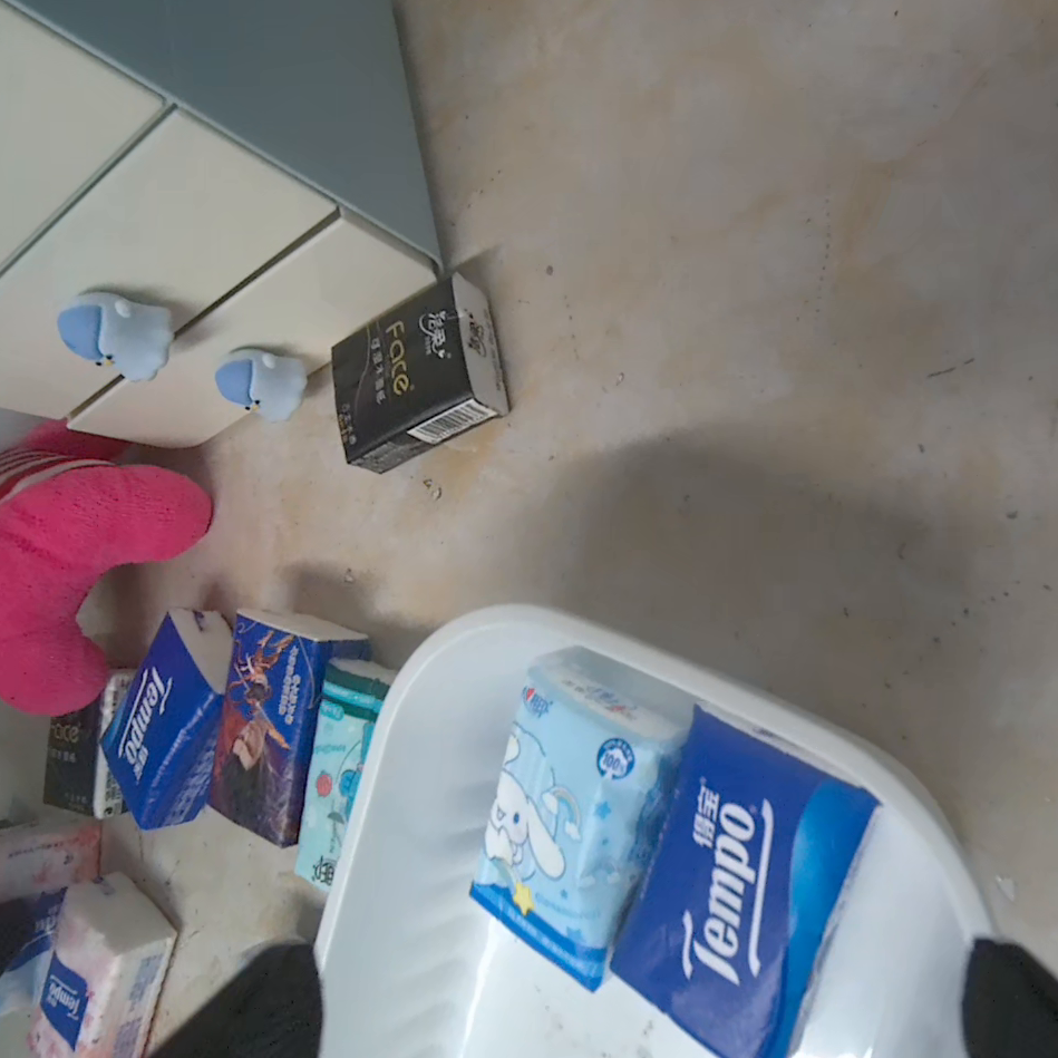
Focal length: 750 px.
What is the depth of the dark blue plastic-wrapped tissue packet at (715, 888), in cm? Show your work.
True span ≈ 4.5 cm
Opposite edges: (651, 866), (828, 928)
Apparent span = √((828 - 651)² + (928 - 866)²) = 188 px
Depth = focal length · true span / apparent span = 750 · 4.5 / 188 = 18.0 cm
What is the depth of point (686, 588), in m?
0.238
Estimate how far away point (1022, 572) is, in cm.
19.4
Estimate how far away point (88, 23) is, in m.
0.178
